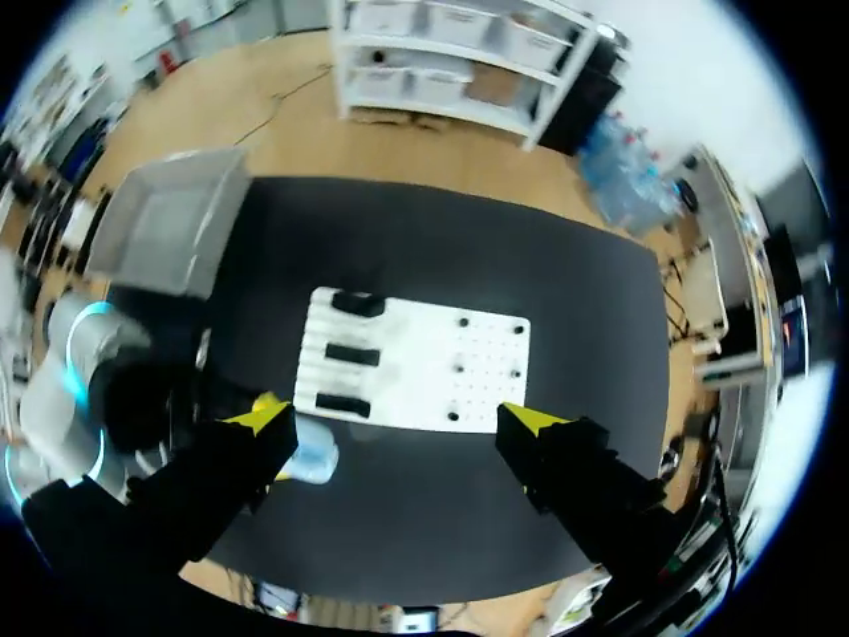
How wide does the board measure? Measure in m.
0.159 m
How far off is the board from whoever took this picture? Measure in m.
0.341 m
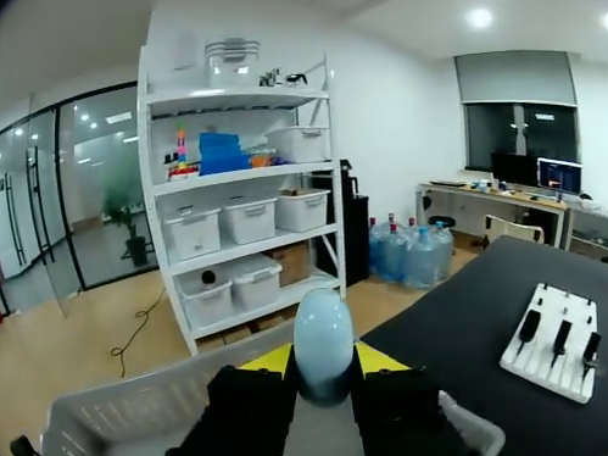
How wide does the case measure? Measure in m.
0.025 m
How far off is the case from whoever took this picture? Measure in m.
0.095 m
